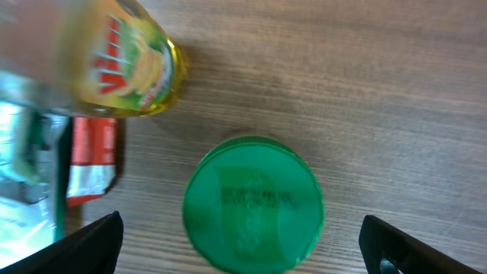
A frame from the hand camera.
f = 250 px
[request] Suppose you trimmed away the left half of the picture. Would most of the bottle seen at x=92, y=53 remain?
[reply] no
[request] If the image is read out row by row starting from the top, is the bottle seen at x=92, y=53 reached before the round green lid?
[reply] yes
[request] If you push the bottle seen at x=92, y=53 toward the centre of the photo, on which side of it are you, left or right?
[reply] left
